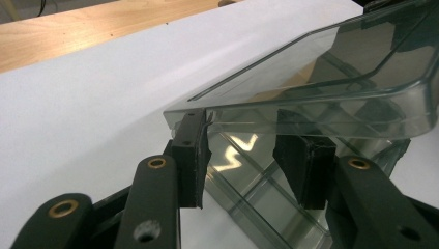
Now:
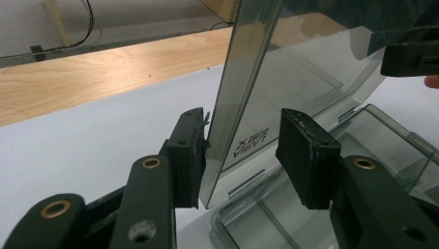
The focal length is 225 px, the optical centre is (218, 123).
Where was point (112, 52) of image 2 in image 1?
[70, 14]
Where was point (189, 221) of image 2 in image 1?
[158, 145]
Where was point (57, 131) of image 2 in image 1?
[26, 84]
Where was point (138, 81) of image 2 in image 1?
[100, 40]
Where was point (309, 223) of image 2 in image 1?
[258, 140]
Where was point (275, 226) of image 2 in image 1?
[231, 144]
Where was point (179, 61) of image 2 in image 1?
[139, 20]
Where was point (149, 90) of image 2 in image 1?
[111, 45]
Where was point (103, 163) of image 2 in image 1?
[75, 107]
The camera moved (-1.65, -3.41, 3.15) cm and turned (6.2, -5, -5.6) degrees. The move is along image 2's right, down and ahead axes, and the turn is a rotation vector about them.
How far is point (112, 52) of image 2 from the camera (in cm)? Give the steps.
In image 1: (70, 14)
Lens distortion: small
Without the rotation = (70, 14) rotated by (-6.2, 5, 5.6) degrees = (112, 35)
Parallax in y = 35 - 52 = -17 px
Pixels from centre = 35 - 123 = -88 px
Depth = (focal length * move down - pixels from centre * move ahead) / parallax = (225 * (-3.41) - (-88) * 3.15) / (-17) = (-767.25 - (-277.2)) / (-17) = -490.05 / (-17) = 28.8 cm
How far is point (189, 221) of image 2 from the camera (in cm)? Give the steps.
In image 1: (158, 145)
Lens distortion: small
Without the rotation = (158, 145) rotated by (-6.2, 5, 5.6) degrees = (175, 164)
Parallax in y = 164 - 221 = -57 px
Pixels from centre = 164 - 123 = 41 px
Depth = (focal length * move down - pixels from centre * move ahead) / parallax = (225 * (-3.41) - 41 * 3.15) / (-57) = (-767.25 - 129.15) / (-57) = -896.4 / (-57) = 15.7 cm
